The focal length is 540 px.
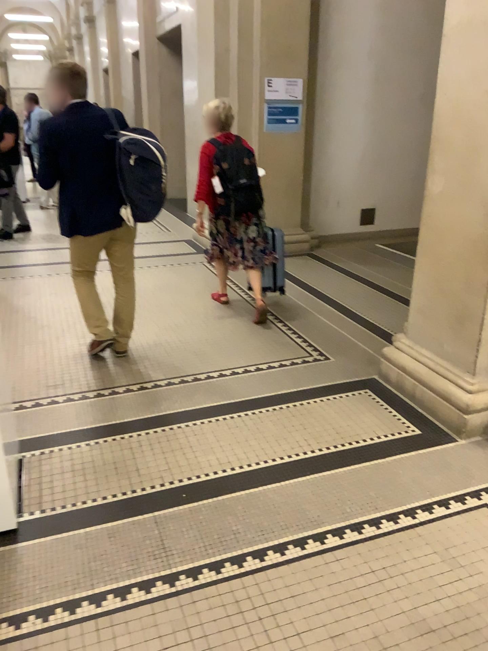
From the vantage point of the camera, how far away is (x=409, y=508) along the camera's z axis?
7.11 ft

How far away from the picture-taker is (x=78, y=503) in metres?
2.18

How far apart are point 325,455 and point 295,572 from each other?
0.72 metres

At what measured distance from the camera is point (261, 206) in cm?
446

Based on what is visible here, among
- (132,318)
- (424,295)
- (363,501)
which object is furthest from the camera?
(132,318)

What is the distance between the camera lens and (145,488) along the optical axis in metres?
2.28

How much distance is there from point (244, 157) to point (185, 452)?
221cm

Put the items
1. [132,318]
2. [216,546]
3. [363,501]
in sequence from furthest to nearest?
1. [132,318]
2. [363,501]
3. [216,546]

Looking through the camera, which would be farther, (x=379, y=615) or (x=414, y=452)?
(x=414, y=452)

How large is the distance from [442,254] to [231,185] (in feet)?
5.46

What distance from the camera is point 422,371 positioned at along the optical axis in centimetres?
291

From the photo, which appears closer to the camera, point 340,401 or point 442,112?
point 442,112

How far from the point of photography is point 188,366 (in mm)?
3373

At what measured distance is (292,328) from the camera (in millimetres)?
3998

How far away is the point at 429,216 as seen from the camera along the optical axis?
278cm

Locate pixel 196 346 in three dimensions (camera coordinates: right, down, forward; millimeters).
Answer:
(-333, 150, 3664)

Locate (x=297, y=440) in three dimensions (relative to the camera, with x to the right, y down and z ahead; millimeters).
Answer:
(254, 564, 2633)

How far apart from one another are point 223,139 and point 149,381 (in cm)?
181

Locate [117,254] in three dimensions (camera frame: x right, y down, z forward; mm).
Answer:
(-799, -432, 3385)

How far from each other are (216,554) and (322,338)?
6.95 feet

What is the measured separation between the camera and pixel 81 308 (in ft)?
11.1

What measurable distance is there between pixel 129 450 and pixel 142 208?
1360 mm

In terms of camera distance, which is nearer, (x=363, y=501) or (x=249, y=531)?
(x=249, y=531)
